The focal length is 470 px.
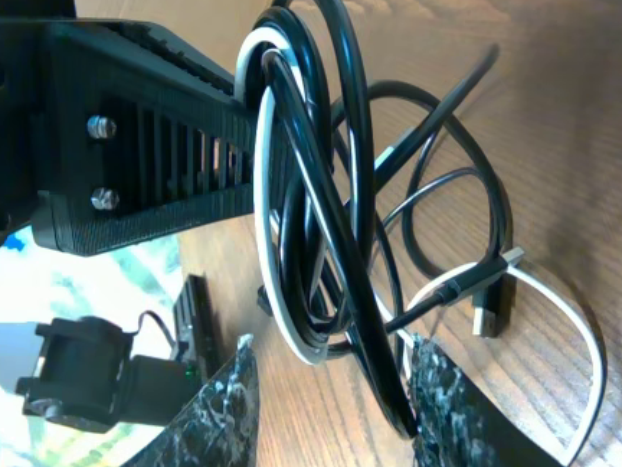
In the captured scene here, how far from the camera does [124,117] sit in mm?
124

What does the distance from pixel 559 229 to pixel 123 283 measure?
0.99 meters

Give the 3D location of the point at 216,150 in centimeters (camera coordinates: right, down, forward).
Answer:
(-2.6, -2.3, 13.1)

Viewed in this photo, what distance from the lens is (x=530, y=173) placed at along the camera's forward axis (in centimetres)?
22.9

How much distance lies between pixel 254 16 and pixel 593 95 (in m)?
0.76

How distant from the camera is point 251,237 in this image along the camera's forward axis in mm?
537

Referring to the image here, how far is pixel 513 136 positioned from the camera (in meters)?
0.24

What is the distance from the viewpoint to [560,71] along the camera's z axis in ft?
0.76

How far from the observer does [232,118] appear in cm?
12.6

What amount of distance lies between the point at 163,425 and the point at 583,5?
1.491ft

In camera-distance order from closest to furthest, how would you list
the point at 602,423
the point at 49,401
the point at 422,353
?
the point at 422,353
the point at 602,423
the point at 49,401

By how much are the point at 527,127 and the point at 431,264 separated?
91 mm

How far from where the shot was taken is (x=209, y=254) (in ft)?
2.16

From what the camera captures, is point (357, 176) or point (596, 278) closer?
point (357, 176)

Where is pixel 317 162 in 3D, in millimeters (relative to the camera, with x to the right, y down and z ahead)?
(1, -15, 96)

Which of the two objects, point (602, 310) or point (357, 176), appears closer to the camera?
point (357, 176)

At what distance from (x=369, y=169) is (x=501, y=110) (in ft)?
0.63

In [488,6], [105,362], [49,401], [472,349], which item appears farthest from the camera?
[105,362]

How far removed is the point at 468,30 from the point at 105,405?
0.41 meters

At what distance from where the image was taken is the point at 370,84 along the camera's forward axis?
401 millimetres

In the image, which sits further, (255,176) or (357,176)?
(255,176)

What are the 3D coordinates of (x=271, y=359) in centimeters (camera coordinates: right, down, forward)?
(-3.4, 10.8, 40.5)

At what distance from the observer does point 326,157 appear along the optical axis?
9.8 cm
